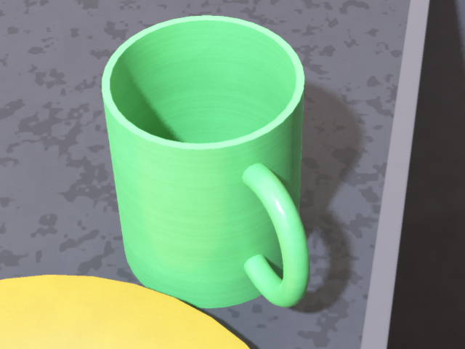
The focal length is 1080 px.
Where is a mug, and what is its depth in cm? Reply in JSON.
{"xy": [214, 187], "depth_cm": 40.4}
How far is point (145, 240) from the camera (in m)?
0.439
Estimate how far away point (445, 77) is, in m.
0.304
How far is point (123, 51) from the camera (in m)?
0.428
